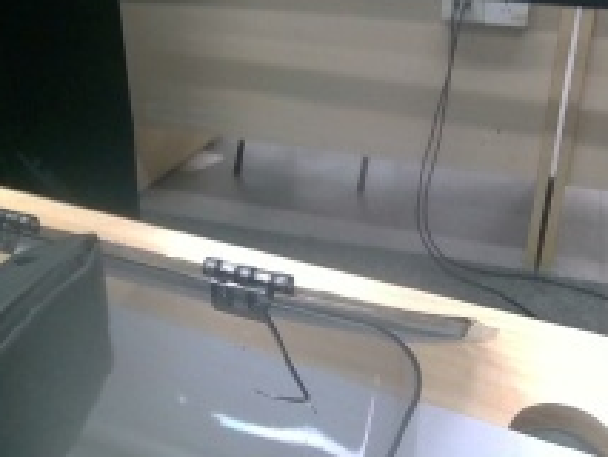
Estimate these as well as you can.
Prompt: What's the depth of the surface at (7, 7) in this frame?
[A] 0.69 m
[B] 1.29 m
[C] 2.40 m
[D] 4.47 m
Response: B

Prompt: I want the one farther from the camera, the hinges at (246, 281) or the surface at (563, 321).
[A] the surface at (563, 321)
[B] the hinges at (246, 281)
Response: A

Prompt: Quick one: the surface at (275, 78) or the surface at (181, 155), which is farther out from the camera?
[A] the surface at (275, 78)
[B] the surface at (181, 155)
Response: B

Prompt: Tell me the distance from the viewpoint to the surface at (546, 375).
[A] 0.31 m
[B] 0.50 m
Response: A

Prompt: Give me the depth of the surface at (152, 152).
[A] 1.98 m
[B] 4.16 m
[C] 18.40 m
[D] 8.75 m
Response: A

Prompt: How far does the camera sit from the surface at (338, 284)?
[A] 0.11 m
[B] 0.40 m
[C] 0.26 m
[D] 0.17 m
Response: B

